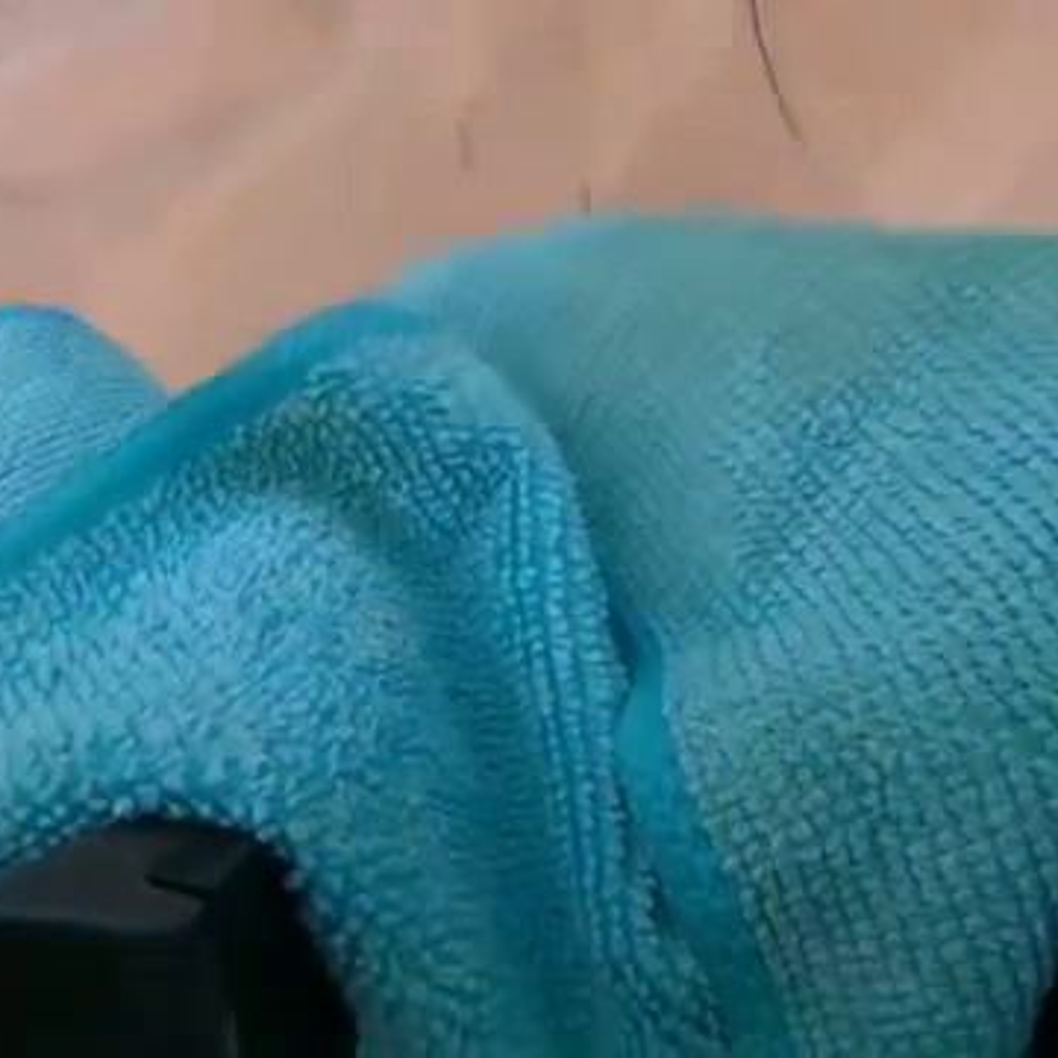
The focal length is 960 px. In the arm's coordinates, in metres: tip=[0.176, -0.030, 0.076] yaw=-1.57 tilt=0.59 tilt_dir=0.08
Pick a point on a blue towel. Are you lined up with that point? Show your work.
Blue towel: pixel (489, 586)
Where the gripper would land: (639, 706)
Gap right in the picture: about -0.014 m
Gap up in the picture: about 0.009 m
Picture right, in the arm's axes = (cos(yaw), sin(yaw)) = (cos(-1.57), sin(-1.57)) = (0.001, -1.000)
Picture up, in the arm's axes = (-sin(yaw), cos(yaw)) = (1.000, 0.001)
Move = gap right * picture right + gap up * picture up = -0.014 * (0.001, -1.000) + 0.009 * (1.000, 0.001) = (0.009, 0.014) m
New position = tip + move = (0.176, -0.030) + (0.009, 0.014) = (0.185, -0.016) m
Length of the move = sqrt(0.009^2 + 0.014^2) = 0.017 m
Lined up (within 0.02 m)? 0.017 < 0.02, so yes
